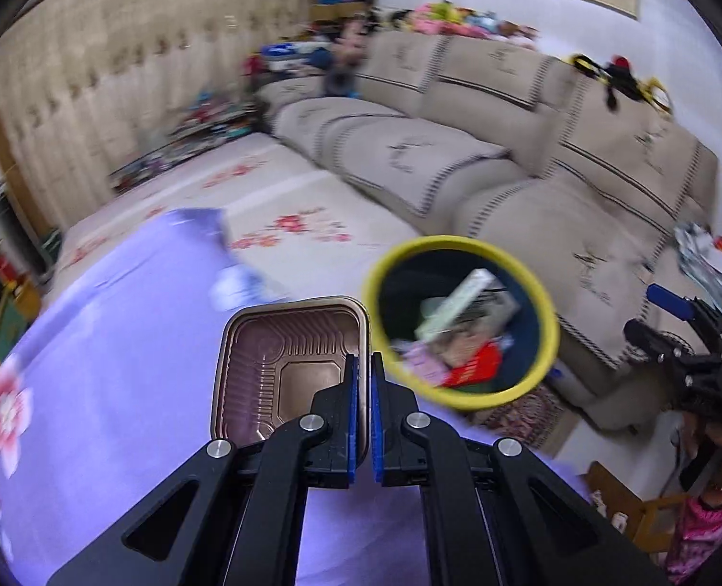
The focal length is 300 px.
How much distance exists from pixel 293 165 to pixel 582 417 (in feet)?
6.061

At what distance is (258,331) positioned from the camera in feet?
0.432

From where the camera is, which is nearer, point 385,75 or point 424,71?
point 424,71

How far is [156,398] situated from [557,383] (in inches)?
41.69

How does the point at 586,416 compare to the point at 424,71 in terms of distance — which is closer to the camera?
the point at 586,416

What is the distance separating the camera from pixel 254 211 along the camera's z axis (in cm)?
125.3

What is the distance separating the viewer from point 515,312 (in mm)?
363

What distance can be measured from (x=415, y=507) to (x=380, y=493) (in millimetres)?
26

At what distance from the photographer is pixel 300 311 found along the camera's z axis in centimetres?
12.8

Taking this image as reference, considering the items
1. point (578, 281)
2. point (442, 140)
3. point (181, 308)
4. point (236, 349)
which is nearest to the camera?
point (236, 349)

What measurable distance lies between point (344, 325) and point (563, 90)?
56.21 inches

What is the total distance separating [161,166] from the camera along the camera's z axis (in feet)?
5.536

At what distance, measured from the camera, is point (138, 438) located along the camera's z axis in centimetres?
16.6

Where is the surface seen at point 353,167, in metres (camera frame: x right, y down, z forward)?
(-0.030, -0.549, 1.203)

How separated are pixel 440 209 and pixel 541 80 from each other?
845 millimetres

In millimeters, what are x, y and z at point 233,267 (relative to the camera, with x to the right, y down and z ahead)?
(-130, -26, 281)

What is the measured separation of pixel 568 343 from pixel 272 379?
0.840 m

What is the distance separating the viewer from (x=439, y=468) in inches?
2.24

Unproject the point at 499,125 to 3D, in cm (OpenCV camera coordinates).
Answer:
(63.3, -76.5, 107.9)

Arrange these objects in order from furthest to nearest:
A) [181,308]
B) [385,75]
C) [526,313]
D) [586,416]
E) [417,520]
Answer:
[385,75] > [586,416] > [526,313] > [181,308] > [417,520]

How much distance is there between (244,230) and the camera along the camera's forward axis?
1.161 meters

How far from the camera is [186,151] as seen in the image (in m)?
1.764

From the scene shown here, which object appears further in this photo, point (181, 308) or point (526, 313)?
point (526, 313)
